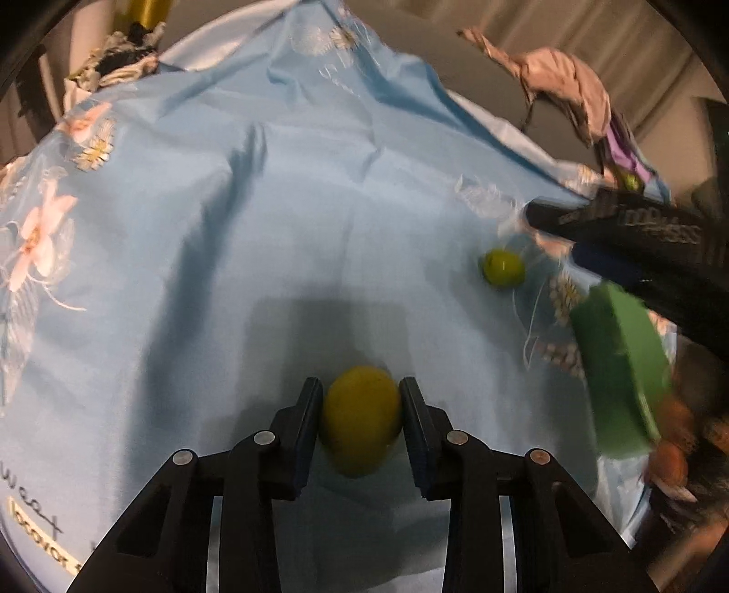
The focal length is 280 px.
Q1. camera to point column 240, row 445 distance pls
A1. Around 7.1cm.

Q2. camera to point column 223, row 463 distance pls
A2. Around 6.9cm.

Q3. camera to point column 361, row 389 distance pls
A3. Around 10.7cm.

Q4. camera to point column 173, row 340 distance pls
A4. Around 10.7cm.

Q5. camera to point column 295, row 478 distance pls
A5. Around 6.7cm.

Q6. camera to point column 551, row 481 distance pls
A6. Around 5.4cm.

